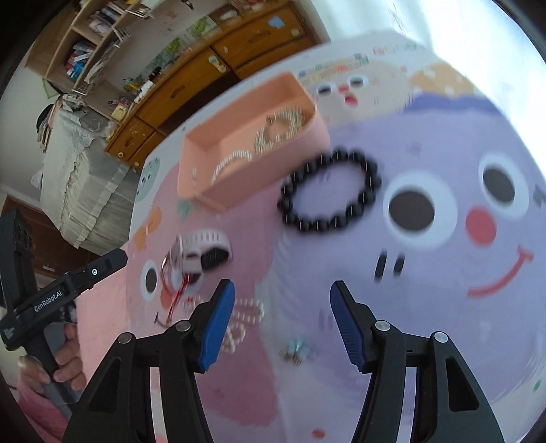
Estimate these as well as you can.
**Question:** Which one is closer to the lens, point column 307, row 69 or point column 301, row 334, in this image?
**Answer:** Point column 301, row 334

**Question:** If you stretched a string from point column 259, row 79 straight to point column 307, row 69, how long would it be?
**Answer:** Around 9.9 cm

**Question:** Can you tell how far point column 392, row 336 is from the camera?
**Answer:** Around 6.5 cm

